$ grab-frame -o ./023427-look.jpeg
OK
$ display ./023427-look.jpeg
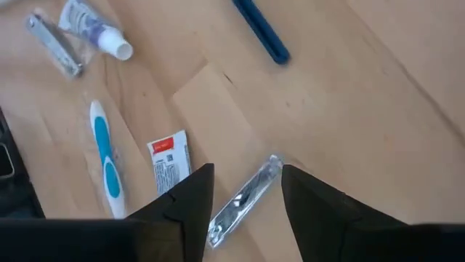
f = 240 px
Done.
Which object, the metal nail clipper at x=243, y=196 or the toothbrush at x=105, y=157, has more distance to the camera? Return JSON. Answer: {"answer": "toothbrush"}
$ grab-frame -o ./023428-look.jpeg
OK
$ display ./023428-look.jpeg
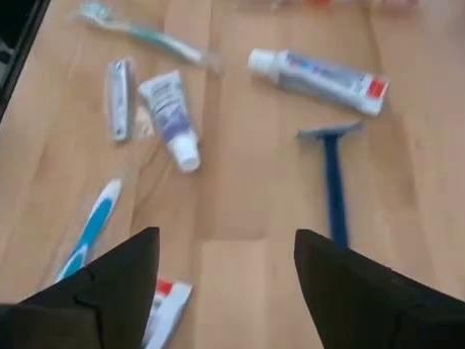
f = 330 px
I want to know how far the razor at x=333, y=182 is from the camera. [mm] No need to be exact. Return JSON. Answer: {"answer_mm": 210}
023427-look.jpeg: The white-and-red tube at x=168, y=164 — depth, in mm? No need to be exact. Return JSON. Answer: {"answer_mm": 180}
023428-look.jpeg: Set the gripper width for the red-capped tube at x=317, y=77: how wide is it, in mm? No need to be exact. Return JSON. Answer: {"answer_mm": 25}
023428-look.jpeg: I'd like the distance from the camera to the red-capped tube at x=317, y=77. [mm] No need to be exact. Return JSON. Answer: {"answer_mm": 236}
